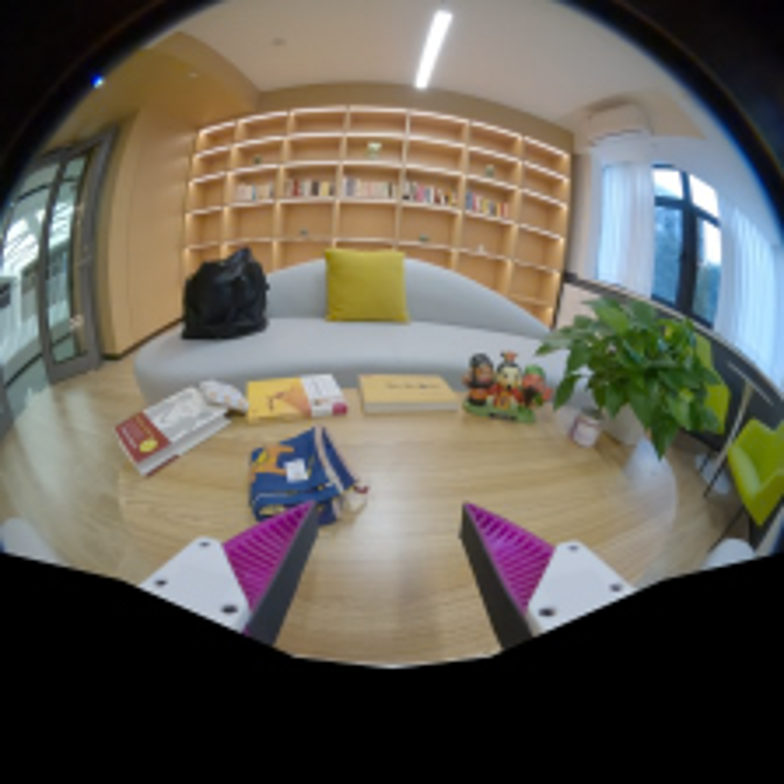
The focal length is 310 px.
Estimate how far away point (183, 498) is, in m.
0.34
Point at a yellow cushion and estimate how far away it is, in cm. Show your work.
Location: (362, 285)
Endpoints: (327, 285), (404, 285)
Apparent span = 404 - 327 = 77 px
Actual span ~ 37.5 cm
Distance from the camera = focal length * actual span / apparent span = 310 * 37.5 / 77 = 151.0 cm
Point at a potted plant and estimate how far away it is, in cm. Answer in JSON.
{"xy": [642, 362], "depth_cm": 44.9}
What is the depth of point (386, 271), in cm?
142.1
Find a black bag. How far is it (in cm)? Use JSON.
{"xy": [225, 299], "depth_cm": 98.5}
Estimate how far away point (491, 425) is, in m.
0.62
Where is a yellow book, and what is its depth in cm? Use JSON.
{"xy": [379, 393], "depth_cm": 64.6}
